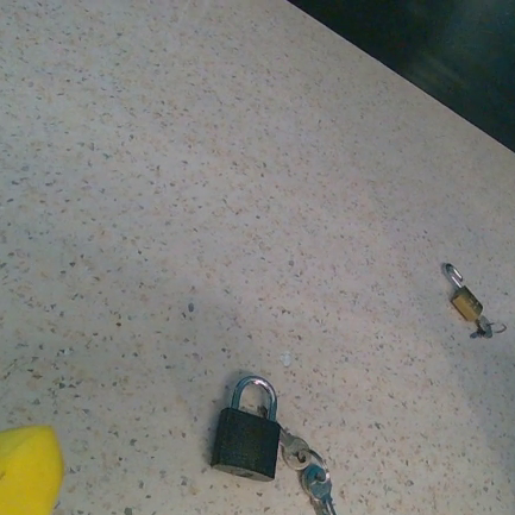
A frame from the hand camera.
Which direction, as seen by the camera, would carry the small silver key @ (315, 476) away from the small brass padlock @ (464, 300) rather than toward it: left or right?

left

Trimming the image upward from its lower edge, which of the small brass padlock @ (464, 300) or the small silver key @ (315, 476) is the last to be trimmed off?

the small brass padlock

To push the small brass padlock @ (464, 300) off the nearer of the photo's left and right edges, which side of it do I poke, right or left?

left

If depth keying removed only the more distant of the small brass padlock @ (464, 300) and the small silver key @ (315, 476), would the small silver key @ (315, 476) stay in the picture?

yes

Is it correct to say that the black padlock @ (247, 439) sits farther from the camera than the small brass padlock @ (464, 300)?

no

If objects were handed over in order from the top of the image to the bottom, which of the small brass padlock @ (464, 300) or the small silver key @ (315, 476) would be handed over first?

the small brass padlock

